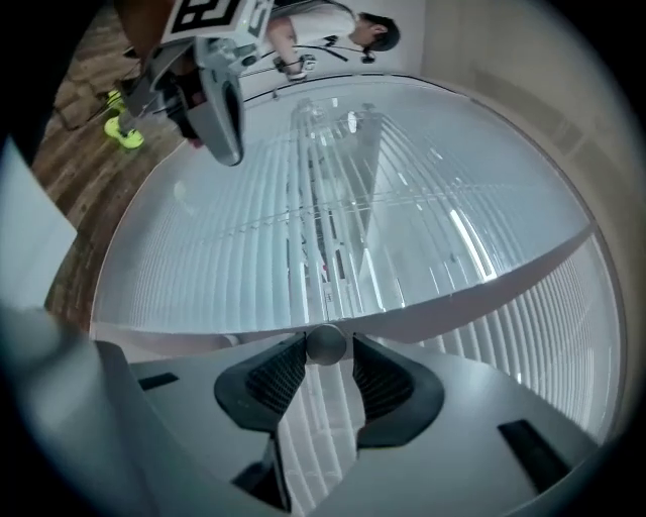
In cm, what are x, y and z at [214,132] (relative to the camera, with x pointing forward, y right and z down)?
(10.3, -10.5, -12.0)

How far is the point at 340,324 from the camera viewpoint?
0.393 ft

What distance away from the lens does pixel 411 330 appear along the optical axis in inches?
4.26

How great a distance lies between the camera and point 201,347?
0.410 feet

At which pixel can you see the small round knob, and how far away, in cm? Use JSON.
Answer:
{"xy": [325, 344], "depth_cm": 10.7}

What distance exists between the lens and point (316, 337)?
0.356 ft

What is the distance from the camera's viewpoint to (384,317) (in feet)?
0.383

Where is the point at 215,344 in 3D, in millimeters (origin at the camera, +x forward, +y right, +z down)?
(126, -113, 92)

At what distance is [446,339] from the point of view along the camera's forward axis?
0.328 ft

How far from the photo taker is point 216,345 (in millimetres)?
125

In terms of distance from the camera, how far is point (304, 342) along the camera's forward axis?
4.07 inches
